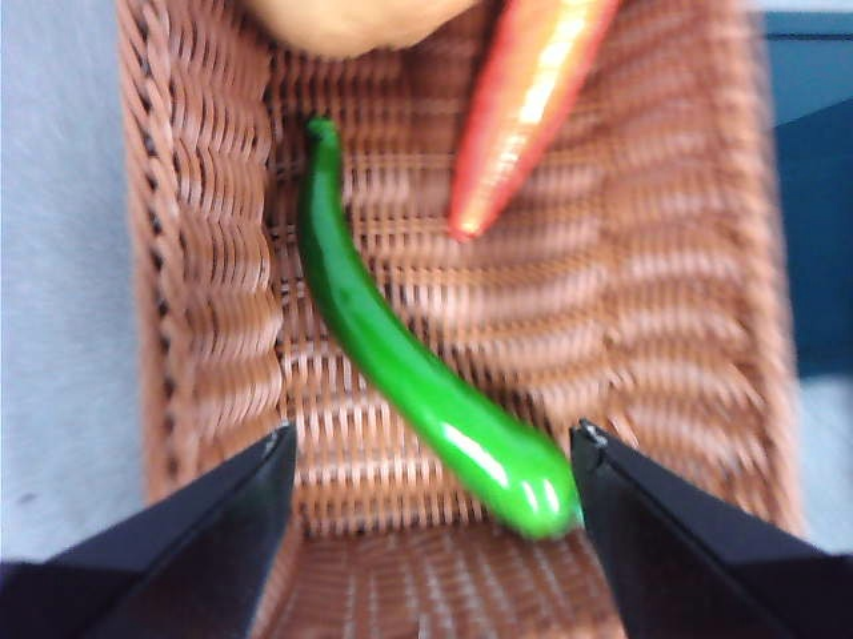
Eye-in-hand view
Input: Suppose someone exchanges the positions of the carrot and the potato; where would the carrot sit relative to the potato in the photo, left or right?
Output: left
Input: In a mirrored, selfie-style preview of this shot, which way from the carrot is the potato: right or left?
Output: right
